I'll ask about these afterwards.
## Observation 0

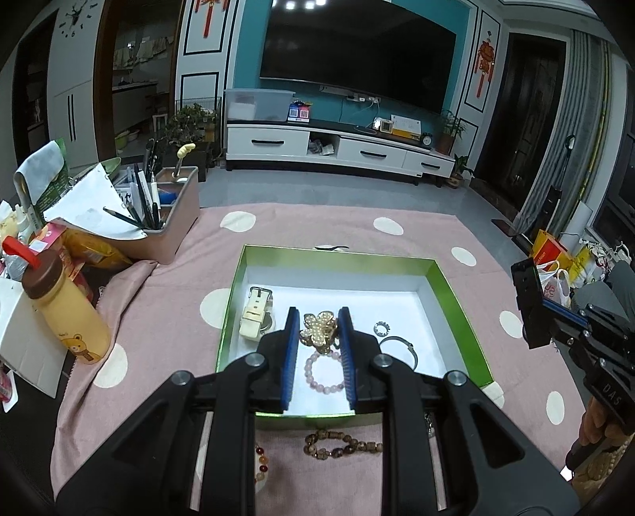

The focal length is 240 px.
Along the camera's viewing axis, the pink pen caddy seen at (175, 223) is 0.347m out.
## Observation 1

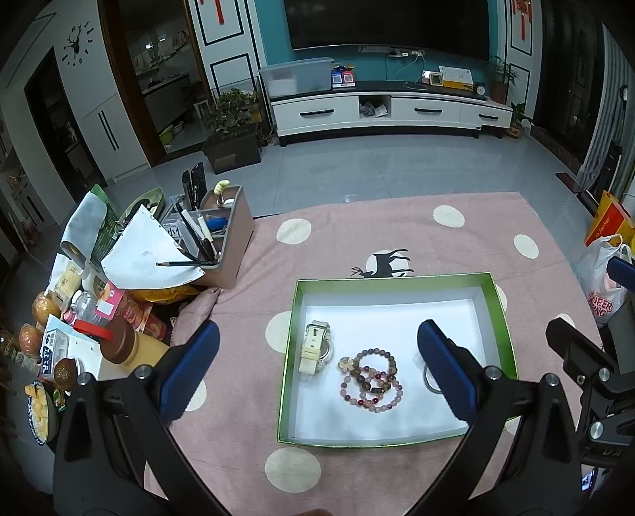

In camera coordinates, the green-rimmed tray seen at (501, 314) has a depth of 0.242m.
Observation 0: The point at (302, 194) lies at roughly 1.547m from the camera.
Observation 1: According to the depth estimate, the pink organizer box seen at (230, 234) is 0.398m from the camera.
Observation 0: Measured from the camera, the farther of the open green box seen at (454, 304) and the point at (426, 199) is the point at (426, 199).
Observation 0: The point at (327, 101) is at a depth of 1.765m.
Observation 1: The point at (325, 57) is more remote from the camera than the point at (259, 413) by 1.090m.
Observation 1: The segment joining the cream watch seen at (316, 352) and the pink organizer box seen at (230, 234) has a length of 0.245m.
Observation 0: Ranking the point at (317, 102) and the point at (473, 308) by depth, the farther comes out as the point at (317, 102).
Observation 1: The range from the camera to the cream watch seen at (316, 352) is 0.266m.
